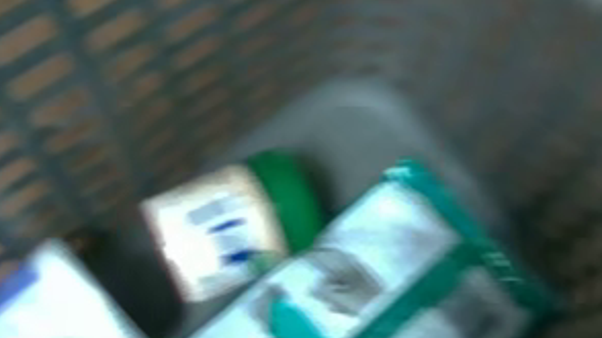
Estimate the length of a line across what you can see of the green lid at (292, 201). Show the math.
True span ≈ 6.0 cm
Endpoints: (267, 151), (312, 241)
Apparent span = √((312 - 267)² + (241 - 151)²) = 101 px
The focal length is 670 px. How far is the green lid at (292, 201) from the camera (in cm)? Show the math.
Depth = focal length · true span / apparent span = 670 · 6.0 / 101 = 39.8 cm
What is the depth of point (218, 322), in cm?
39.7
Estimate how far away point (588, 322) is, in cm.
38.6
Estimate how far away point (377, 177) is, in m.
0.455
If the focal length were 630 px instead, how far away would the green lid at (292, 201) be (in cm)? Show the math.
Depth = focal length · true span / apparent span = 630 · 6.0 / 101 = 37.4 cm
